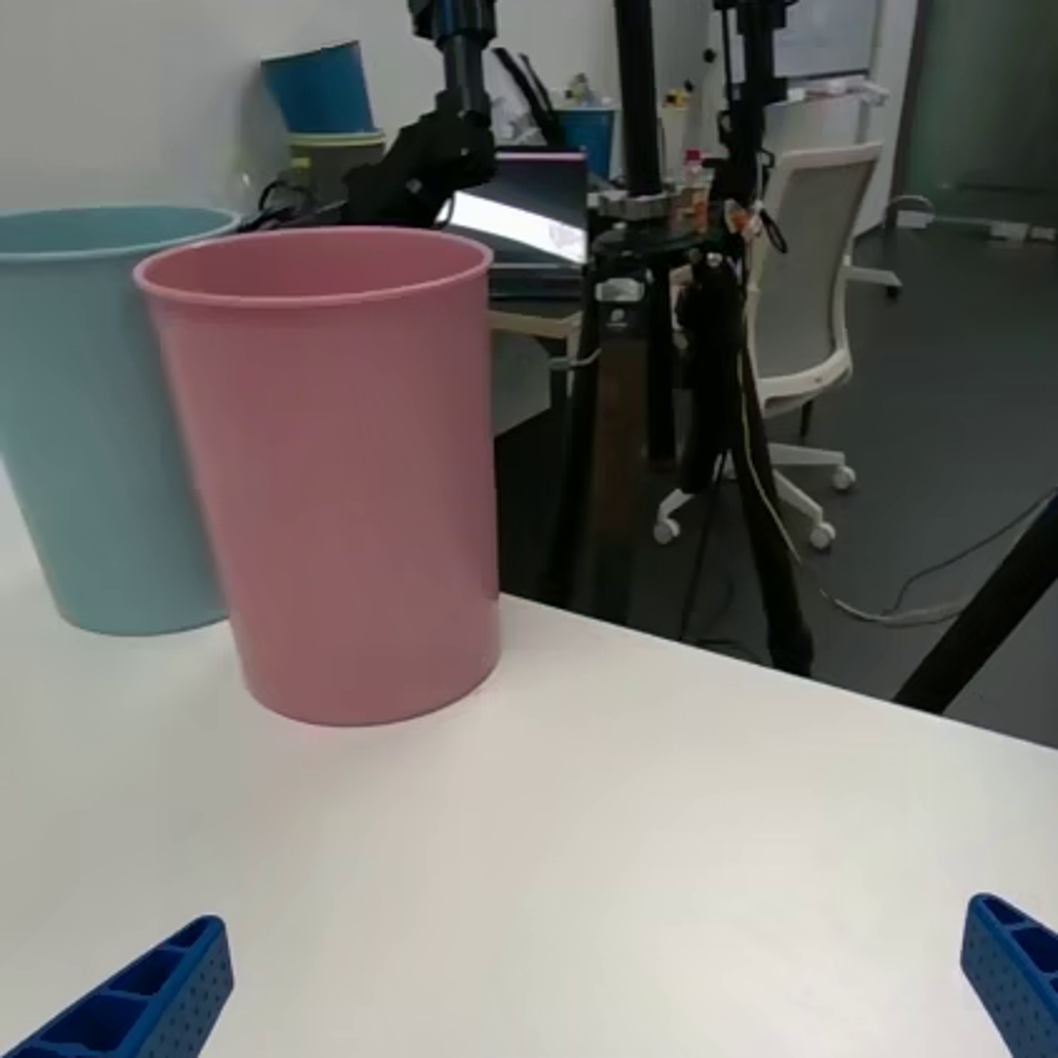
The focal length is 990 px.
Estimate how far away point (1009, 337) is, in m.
4.32
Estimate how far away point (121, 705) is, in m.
0.54
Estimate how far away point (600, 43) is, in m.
2.94
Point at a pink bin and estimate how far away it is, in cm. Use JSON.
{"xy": [339, 434], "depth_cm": 43.1}
